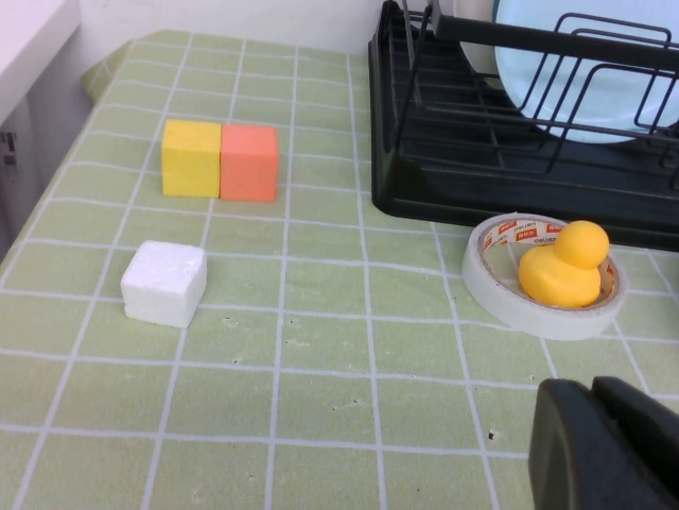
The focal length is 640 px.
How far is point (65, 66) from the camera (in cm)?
66.2
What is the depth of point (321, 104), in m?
0.574
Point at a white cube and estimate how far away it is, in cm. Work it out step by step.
Location: (164, 283)
Edges: (123, 275), (204, 290)
Apparent span = sqrt((204 - 123)**2 + (290 - 275)**2) = 82 px
Physical span ~ 4.5 cm
Distance = focal length * physical span / apparent span = 640 * 4.5 / 82 = 35.1 cm
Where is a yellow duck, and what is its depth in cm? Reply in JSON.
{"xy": [562, 266], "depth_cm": 38.8}
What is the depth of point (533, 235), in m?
0.444
